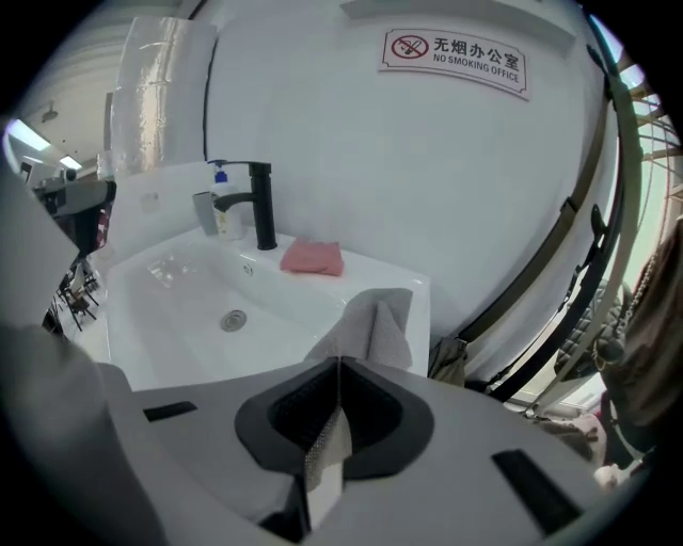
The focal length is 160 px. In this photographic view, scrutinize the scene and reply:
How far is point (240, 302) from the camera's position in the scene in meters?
0.355

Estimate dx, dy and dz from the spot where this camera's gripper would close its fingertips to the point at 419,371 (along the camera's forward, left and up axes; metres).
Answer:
(0.039, -0.088, -0.048)

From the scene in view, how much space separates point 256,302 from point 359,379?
1.117ft

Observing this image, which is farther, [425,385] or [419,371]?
[419,371]

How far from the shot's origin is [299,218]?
0.382 meters

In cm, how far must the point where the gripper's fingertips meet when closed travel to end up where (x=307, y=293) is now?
17.4

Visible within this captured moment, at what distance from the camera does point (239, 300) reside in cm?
35.8

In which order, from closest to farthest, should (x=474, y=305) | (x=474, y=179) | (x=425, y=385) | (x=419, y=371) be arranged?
1. (x=425, y=385)
2. (x=419, y=371)
3. (x=474, y=179)
4. (x=474, y=305)

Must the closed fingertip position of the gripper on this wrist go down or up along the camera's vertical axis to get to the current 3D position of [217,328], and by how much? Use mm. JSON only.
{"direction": "down", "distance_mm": 64}

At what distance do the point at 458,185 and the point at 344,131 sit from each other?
9.04 inches

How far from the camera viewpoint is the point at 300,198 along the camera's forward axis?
1.172 ft

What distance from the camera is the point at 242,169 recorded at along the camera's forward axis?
39.6cm

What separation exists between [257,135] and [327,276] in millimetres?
435

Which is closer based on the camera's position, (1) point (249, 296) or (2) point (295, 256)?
(2) point (295, 256)

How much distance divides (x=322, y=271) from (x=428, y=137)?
0.292m

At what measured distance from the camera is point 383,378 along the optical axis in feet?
0.255

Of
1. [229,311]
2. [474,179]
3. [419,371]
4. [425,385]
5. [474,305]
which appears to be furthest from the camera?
[229,311]

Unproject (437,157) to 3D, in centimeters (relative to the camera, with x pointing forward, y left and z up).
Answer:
(20.5, -15.4, 19.5)

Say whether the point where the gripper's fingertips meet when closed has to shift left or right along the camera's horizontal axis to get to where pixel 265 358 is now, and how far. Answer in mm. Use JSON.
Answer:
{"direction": "left", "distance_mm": 135}

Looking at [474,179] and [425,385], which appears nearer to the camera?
[425,385]

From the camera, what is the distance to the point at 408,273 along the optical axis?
296 millimetres

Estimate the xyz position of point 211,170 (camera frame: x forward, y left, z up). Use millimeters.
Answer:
(444, 498, 404)

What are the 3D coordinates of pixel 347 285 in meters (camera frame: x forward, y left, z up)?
(0.262, -0.008, -0.015)

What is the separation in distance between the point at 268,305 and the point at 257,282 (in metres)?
0.057

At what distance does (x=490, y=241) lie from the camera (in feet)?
0.720

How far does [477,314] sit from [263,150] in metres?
0.652

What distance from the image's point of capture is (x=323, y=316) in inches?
10.74
